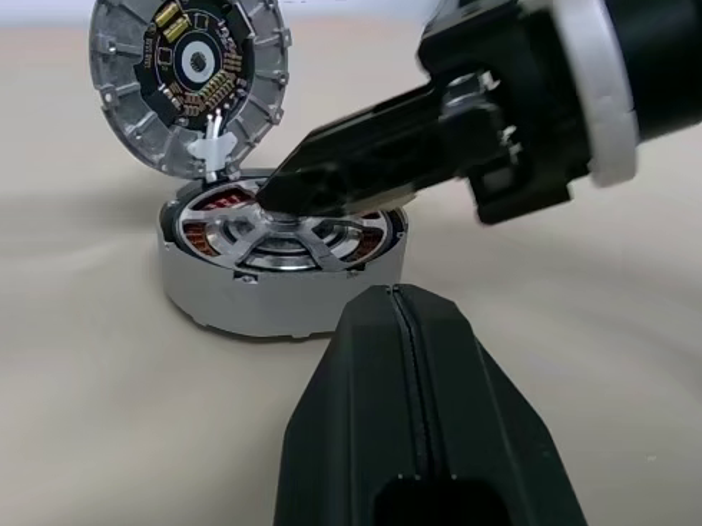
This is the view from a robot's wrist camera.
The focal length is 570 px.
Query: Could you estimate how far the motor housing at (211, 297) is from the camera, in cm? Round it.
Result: 19 cm
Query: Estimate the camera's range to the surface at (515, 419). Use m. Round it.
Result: 0.07 m
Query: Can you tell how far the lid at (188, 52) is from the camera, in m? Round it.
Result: 0.22 m
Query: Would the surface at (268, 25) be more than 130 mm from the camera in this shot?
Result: yes
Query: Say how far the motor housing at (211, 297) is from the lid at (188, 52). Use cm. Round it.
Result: 10 cm
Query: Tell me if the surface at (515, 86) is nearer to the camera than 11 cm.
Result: no
